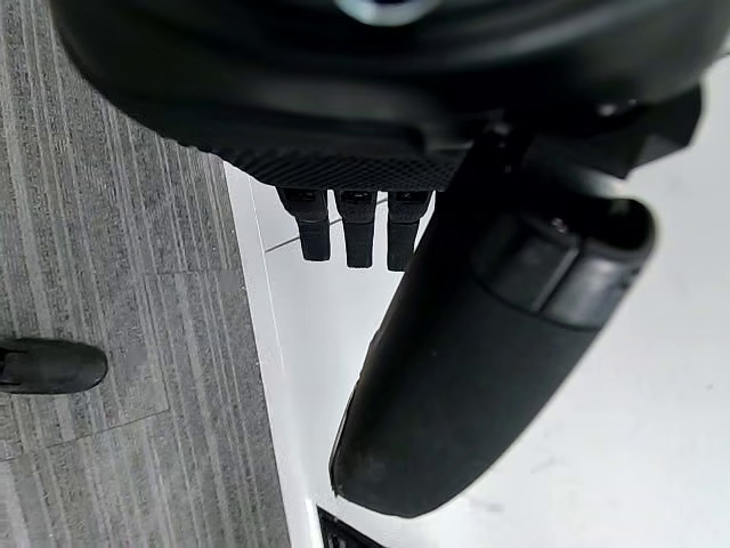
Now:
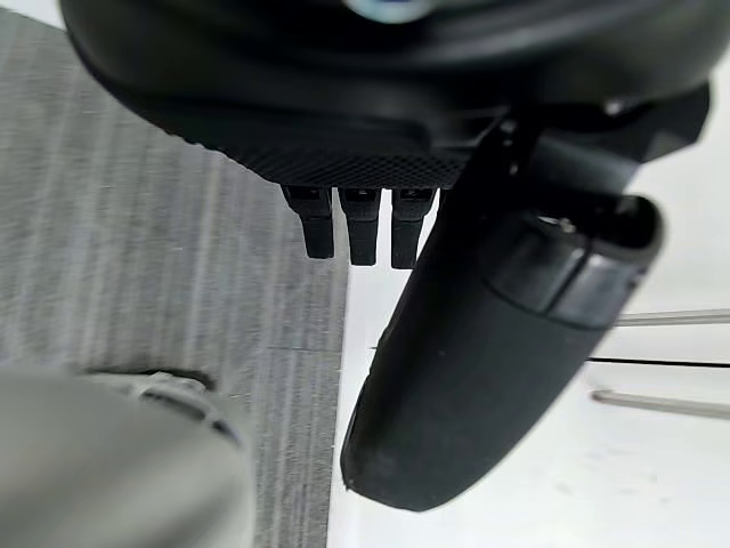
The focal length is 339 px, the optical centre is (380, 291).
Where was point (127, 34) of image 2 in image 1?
on the gripper
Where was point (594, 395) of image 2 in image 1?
hidden
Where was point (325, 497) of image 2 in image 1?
[260, 412]
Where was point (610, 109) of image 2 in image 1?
on the gripper
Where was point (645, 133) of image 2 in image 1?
on the gripper
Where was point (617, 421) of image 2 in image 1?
hidden
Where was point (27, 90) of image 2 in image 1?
out of view
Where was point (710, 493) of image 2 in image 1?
hidden
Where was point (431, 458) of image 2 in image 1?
on the gripper
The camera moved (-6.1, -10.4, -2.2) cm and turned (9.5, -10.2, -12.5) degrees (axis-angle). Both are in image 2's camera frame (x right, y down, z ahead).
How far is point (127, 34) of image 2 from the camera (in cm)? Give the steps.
In image 1: it moves with the camera, so can't triangulate
Estimated depth: about 4.0 cm
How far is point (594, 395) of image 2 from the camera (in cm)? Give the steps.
In image 1: hidden, so can't triangulate
Estimated depth: about 30.0 cm
